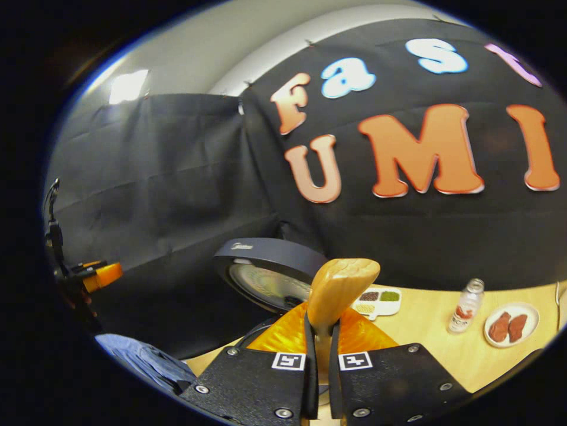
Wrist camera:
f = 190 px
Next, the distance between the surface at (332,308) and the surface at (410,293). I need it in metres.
0.643 metres.
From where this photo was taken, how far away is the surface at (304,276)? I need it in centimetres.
19.0 centimetres.
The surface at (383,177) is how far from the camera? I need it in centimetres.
55.7 centimetres.
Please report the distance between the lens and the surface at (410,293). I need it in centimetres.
50.7 centimetres.
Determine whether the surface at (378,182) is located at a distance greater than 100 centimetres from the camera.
No.
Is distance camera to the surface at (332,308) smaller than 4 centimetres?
No.
